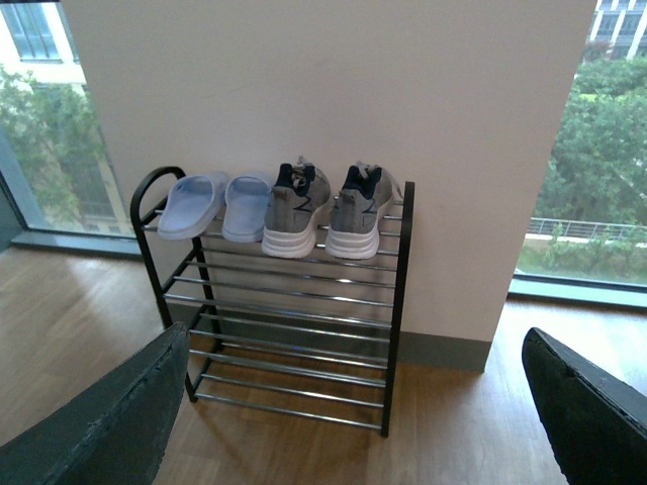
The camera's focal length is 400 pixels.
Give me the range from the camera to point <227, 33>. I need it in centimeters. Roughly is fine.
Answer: 68 centimeters
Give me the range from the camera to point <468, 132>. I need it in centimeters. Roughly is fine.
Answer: 68 centimeters
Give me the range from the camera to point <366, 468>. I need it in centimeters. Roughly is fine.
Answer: 84 centimeters
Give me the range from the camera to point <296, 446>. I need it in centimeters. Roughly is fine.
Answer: 89 centimeters
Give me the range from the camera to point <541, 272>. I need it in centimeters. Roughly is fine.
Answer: 126 centimeters
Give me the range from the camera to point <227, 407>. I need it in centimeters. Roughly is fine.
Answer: 97 centimeters
